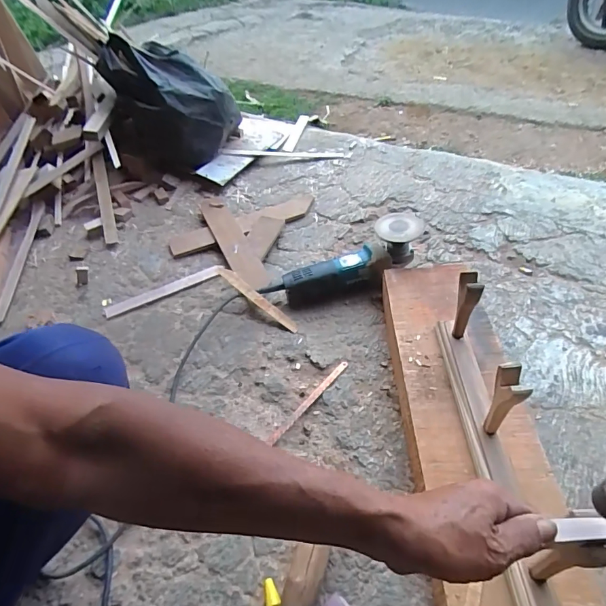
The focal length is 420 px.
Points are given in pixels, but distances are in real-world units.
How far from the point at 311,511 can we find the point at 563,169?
4.406ft

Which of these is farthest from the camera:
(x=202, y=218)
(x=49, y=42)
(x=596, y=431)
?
(x=49, y=42)

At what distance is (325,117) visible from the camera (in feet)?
5.324

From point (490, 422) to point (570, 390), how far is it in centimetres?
22.9

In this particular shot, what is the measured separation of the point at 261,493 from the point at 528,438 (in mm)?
390

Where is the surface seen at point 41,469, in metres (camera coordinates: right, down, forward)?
(-0.159, 0.101, 0.257)

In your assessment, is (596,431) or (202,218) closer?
(596,431)

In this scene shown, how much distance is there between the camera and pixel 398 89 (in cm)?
176.0

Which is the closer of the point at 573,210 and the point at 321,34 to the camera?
the point at 573,210

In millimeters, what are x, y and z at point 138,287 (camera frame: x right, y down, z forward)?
(-340, -32, 877)

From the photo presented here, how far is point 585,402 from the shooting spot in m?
0.623

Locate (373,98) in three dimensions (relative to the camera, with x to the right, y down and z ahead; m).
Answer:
(0.282, -0.810, 1.679)

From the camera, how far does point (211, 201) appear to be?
1.040m

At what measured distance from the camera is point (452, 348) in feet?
1.966

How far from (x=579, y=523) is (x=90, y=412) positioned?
370 millimetres

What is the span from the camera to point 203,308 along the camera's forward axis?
0.832 metres

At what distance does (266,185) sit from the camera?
1.117m

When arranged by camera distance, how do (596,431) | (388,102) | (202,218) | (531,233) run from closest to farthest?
(596,431) → (531,233) → (202,218) → (388,102)

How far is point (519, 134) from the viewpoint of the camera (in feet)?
4.796

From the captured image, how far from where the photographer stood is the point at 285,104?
68.47 inches

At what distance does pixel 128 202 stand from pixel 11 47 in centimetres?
59.8

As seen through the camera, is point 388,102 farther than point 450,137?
Yes

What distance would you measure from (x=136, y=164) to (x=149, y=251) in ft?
0.970
